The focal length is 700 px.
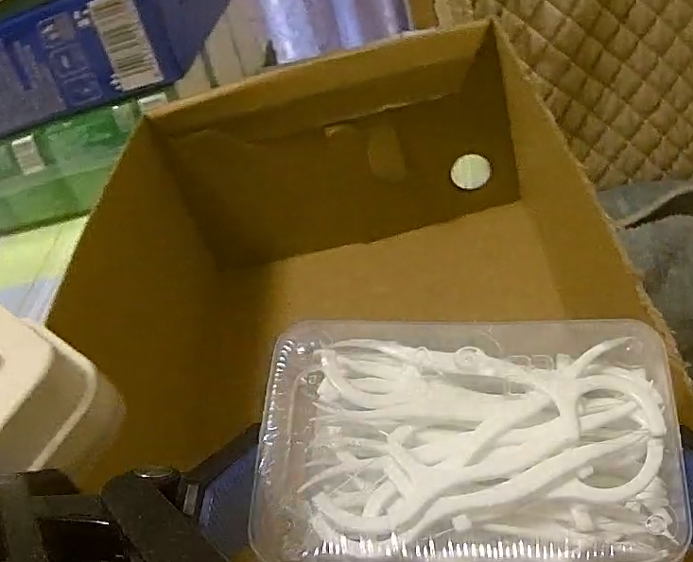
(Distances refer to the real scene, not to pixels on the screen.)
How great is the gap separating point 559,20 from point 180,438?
0.491 metres

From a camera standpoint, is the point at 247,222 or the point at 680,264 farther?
the point at 680,264

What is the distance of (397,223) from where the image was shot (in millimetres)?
445

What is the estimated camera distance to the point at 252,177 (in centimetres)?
42.1

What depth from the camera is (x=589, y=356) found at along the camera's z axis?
12.7 cm

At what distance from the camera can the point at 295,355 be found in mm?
136

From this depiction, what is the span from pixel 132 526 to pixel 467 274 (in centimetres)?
34.2

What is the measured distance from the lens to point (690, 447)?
0.109 meters

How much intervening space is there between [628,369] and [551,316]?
0.817 feet

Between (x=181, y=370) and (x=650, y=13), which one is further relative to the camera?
(x=650, y=13)

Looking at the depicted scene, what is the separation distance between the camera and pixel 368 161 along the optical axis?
414mm

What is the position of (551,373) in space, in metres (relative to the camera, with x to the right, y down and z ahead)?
(0.038, 0.017, 0.126)

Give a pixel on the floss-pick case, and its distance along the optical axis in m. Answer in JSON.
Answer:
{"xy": [472, 445], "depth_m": 0.118}

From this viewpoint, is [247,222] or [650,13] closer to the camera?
[247,222]

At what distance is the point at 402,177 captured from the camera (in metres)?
0.423

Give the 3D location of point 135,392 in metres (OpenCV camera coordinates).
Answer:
(-0.100, 0.051, 0.319)

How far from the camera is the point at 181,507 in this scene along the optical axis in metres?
0.098

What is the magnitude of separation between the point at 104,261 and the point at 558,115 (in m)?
0.482
